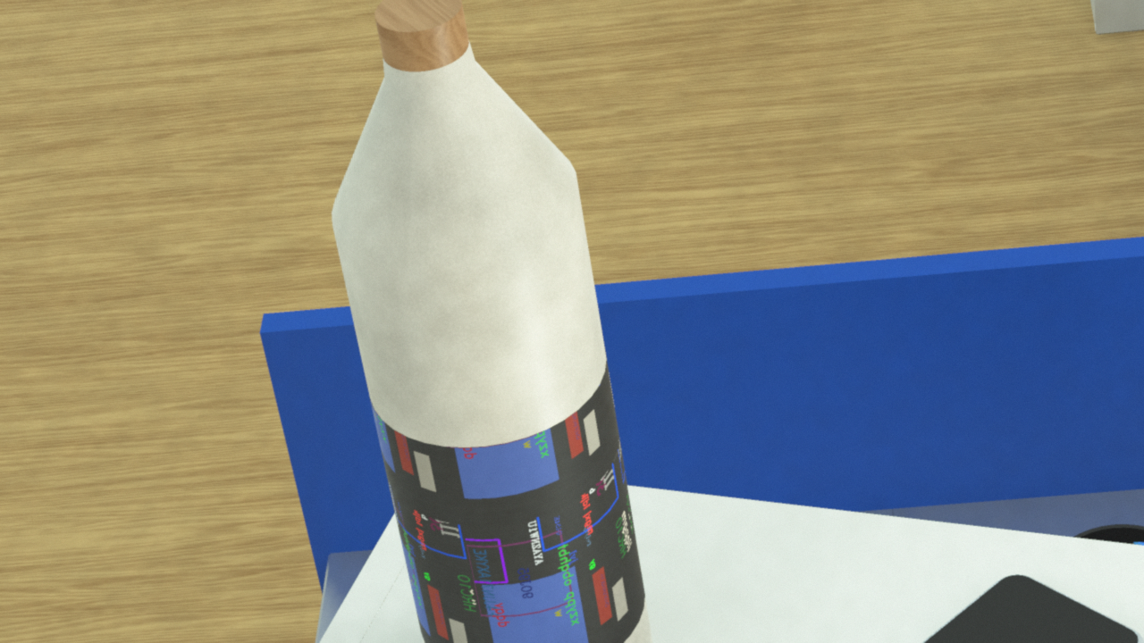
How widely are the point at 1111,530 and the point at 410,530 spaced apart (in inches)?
30.19

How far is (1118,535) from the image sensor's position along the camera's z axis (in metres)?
1.90

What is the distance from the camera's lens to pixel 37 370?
3.79m

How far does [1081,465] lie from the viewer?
6.822 feet

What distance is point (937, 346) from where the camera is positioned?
2.03 m

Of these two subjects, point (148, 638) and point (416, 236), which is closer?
point (416, 236)

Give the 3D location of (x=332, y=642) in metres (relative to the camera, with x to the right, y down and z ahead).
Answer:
(-0.097, 0.130, 1.344)

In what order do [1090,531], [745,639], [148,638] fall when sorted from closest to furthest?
[745,639]
[1090,531]
[148,638]

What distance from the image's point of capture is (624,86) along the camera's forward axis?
4.11 metres

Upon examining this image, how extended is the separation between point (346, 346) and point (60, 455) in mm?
1662

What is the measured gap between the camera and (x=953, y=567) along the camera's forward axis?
1.33 m

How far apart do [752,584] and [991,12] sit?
2.87 meters

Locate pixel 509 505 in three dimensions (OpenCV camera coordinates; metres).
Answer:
(-0.022, 0.066, 1.197)

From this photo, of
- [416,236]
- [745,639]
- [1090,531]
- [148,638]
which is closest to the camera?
[416,236]

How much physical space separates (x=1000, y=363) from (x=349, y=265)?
0.94 m

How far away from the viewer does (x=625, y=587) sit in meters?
1.25

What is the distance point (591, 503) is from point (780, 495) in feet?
2.95

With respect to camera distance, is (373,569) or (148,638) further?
(148,638)

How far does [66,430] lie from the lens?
368.5 centimetres

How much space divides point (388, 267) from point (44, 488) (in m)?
2.52

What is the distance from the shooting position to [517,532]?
1.21 m

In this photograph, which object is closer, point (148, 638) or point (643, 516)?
point (643, 516)

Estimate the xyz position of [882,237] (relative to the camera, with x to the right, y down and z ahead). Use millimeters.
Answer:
(353, -95, 3769)
